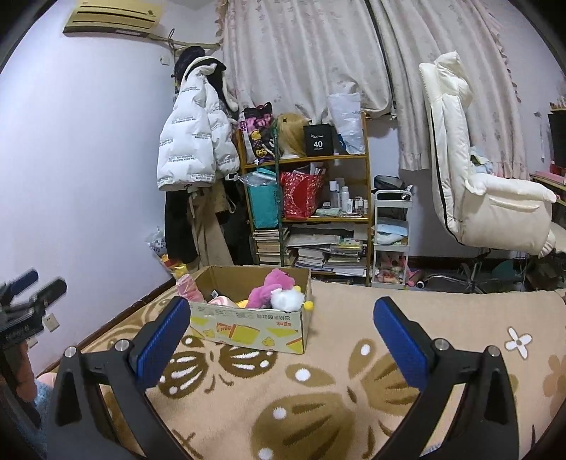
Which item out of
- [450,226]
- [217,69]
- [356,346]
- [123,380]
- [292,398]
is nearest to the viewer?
[123,380]

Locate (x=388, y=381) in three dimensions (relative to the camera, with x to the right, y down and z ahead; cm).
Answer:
(17.6, 24.2, 27.0)

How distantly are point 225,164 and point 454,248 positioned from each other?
4.984 feet

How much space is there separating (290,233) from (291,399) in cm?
104.8

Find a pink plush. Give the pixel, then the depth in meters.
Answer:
[272,287], 0.363 meters

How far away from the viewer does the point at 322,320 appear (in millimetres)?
453

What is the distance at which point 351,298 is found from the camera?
1.670ft

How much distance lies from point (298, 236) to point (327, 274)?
0.908 feet

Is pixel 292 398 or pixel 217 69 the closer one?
pixel 292 398

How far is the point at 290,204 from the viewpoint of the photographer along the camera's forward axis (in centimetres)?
116.9

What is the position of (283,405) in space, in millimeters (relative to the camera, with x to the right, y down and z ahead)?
(2, 268, 267)

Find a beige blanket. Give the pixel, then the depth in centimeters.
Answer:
(353,318), 44.0 centimeters

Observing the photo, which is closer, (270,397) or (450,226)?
(270,397)

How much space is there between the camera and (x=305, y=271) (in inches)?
17.76

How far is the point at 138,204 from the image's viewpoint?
1.157 metres

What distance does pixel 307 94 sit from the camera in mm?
1086

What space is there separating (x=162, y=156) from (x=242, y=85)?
74.9cm

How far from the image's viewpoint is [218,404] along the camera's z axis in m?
0.269

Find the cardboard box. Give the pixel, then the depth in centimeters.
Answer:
(254, 326), 35.7 centimeters

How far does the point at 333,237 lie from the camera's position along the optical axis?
3.956ft
